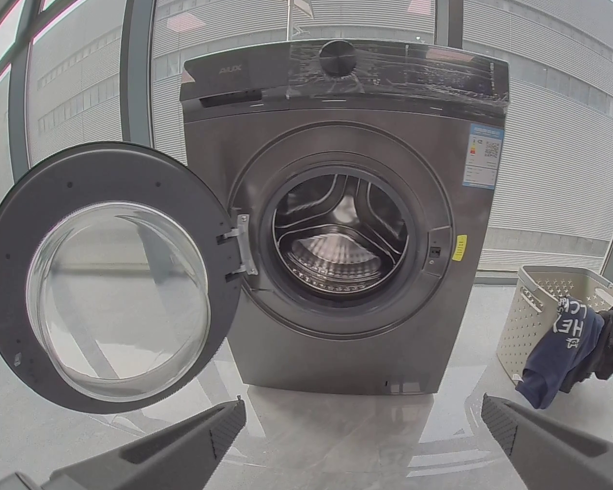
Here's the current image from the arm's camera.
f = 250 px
Give me the depth of the point at [502, 301]. Roughly is fine. Spell it out. Nine hundred ninety-nine millimetres
Need depth of the point at [438, 51] from the camera. Roughly is fine. Spell it out. Three hundred twenty millimetres
Depth to the point at [272, 123], please. Roughly is fine. Spell it out. Four hundred twenty-one millimetres
How far away from the viewer does the point at [142, 212] sit? Roughly is fine. Spell it out. Three hundred fifty-five millimetres
Am I right that the point at [411, 262] is closer to the camera than the point at [375, 403], or not? Yep
Taking depth into account, what's the distance between the point at [567, 203] and the point at [272, 123]? Roughly is fine. Spell it out. One thousand six hundred forty-five millimetres
How far into the scene is the point at [567, 203], counting from the camera? Roughly is fine. Spell it out. Nine hundred seventy-seven millimetres
